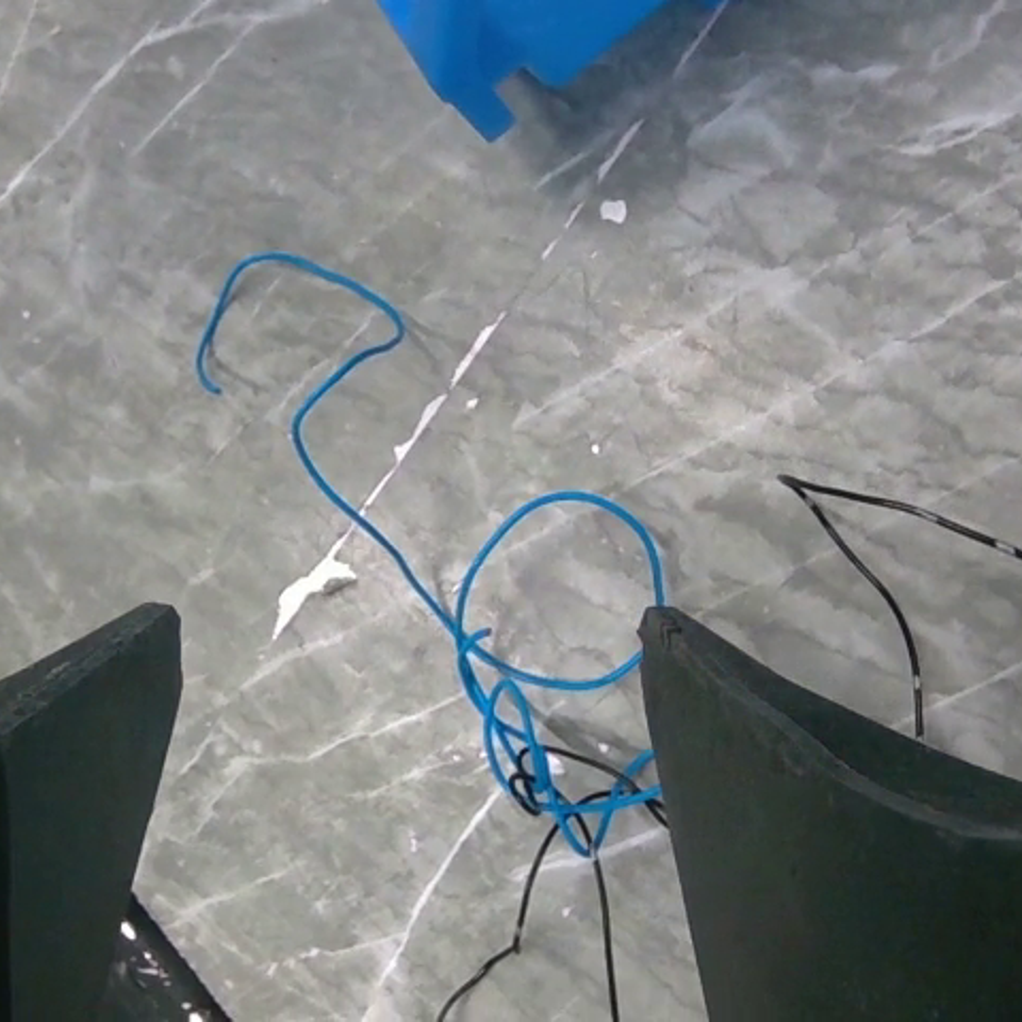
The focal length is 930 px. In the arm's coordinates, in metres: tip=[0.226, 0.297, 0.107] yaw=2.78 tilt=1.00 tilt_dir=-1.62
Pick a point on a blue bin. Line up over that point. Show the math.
Blue bin: at (482, 43)
Spot straight below the gripper: (586, 598)
Gap right in the picture ≈ -0.005 m
Gap up in the picture ≈ 0.120 m
Picture right, in the arm's axes = (cos(yaw), sin(yaw)) = (cos(2.78), sin(2.78)) = (-0.935, 0.354)
Picture up, in the arm's axes = (-sin(yaw), cos(yaw)) = (-0.354, -0.935)
Move = gap right * picture right + gap up * picture up = -0.005 * (-0.935, 0.354) + 0.120 * (-0.354, -0.935) = (-0.038, -0.114) m
Target = tip + move = (0.226, 0.297) + (-0.038, -0.114) = (0.188, 0.183) m
Distance to move = sqrt((-0.038)^2 + (-0.114)^2) = 0.120 m
Lined up before moving (within 0.02 m)? 0.120 >= 0.02, so no
